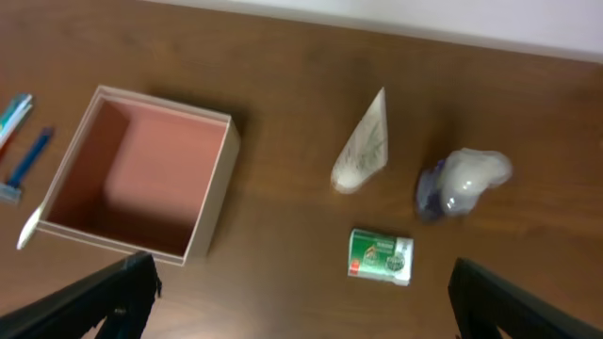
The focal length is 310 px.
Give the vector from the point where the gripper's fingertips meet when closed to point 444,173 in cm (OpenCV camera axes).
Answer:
(18.6, -2.8, 29.4)

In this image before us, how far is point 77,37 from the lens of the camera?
541 millimetres

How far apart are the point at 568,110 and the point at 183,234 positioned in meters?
0.674

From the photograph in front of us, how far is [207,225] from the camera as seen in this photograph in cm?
41.3

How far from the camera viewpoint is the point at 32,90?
510 millimetres

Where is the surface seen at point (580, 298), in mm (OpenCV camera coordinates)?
(411, 189, 442)

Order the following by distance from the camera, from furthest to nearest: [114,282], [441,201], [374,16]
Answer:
[374,16] > [441,201] > [114,282]

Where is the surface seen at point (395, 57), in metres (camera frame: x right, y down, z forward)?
(0.173, -0.198, 0.546)

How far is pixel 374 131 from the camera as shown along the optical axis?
0.975 feet

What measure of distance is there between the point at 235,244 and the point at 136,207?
16.2 centimetres

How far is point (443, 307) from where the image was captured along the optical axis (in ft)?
1.424

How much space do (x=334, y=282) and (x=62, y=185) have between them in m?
0.385

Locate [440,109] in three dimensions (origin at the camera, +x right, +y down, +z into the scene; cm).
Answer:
(24.2, -10.0, 52.0)

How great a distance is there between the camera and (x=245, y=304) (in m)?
0.430

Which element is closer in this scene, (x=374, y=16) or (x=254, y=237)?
(x=254, y=237)

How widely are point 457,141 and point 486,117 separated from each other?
73mm

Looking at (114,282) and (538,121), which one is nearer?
(114,282)

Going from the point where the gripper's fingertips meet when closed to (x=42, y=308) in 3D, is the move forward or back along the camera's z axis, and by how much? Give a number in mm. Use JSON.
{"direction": "back", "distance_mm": 35}

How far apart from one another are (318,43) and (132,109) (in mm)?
331

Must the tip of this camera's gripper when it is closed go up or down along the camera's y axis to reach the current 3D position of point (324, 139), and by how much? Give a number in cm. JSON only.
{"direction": "up", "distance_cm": 8.1}

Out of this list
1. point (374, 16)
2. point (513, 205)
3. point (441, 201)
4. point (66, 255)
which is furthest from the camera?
point (374, 16)

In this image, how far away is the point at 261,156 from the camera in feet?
1.606

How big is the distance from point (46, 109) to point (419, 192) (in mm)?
616

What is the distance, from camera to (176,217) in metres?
0.460

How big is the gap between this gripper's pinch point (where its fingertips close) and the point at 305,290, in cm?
36.9

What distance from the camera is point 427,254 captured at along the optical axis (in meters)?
0.454

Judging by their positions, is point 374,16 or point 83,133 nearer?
point 83,133
